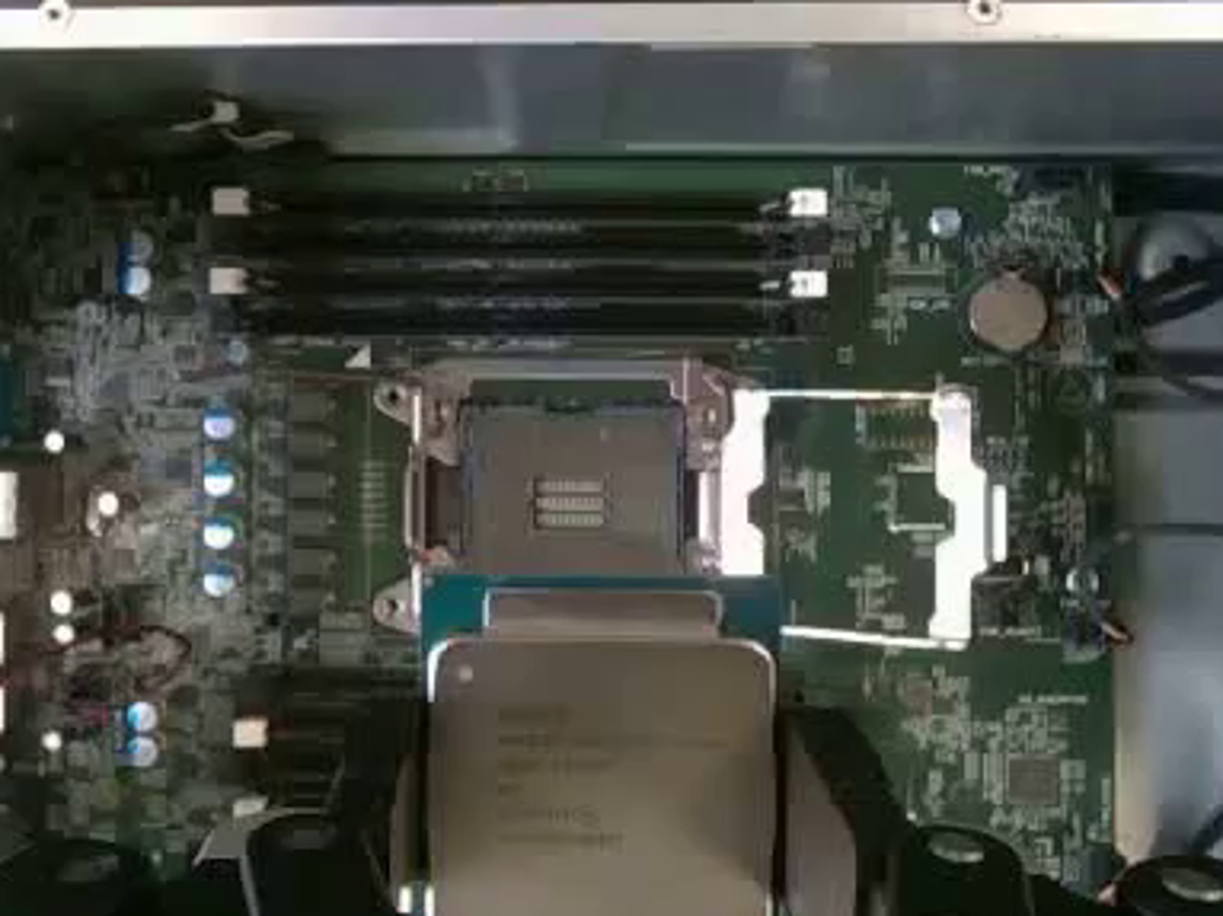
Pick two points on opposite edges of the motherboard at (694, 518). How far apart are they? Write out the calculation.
True size ≈ 27.7 cm
Endpoints: (49, 504), (1103, 528)
Size in pixels = √((1103 − 49)² + (528 − 504)²) = 1054 px
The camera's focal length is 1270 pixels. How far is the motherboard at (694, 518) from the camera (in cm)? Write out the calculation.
Depth = focal length × true size ÷ size in pixels = 1270 × 27.7 ÷ 1054 = 33.4 cm
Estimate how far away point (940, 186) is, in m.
0.331
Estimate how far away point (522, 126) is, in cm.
30.2
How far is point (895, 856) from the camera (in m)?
0.108
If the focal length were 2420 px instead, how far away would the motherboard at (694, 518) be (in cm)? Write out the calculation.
Depth = focal length × true size ÷ size in pixels = 2420 × 27.7 ÷ 1054 = 63.6 cm
